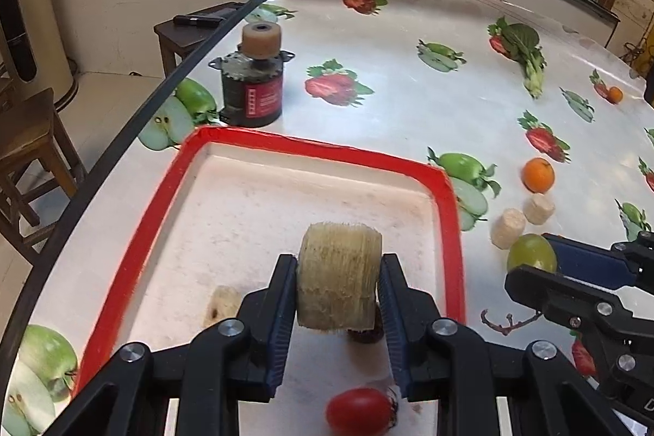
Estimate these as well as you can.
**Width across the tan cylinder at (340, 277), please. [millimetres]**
27

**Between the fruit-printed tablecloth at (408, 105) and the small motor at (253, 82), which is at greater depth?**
fruit-printed tablecloth

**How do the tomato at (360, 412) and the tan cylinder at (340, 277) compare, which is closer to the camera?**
tan cylinder

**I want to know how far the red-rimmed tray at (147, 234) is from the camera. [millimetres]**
190

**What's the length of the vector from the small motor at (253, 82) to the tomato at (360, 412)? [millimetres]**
250

